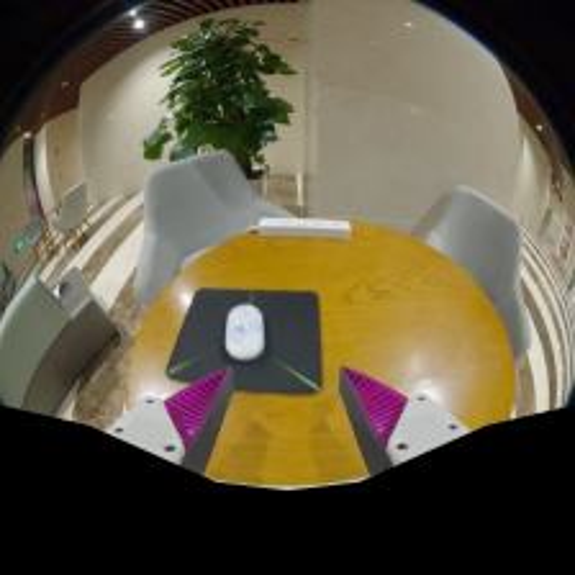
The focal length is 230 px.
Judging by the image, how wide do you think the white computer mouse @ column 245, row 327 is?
About 5.6 cm.
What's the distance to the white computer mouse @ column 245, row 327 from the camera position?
34.2 cm.
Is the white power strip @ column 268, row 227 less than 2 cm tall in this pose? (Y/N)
N
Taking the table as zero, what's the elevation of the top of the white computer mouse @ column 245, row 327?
Its top is 2.9 cm up.
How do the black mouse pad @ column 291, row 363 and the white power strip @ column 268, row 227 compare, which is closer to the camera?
The black mouse pad is closer.
